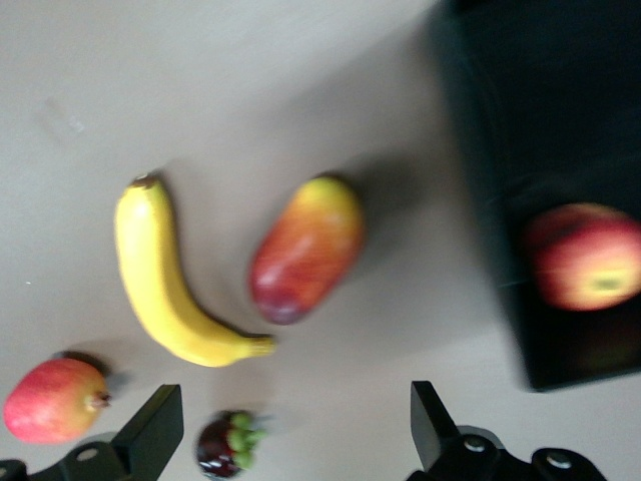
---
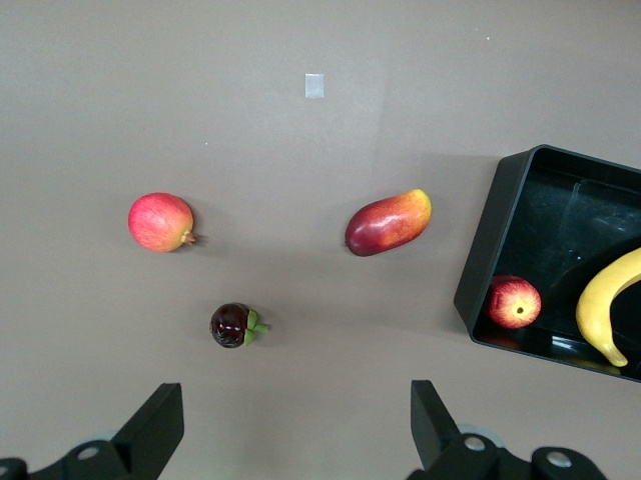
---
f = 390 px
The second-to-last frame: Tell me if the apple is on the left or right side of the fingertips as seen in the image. right
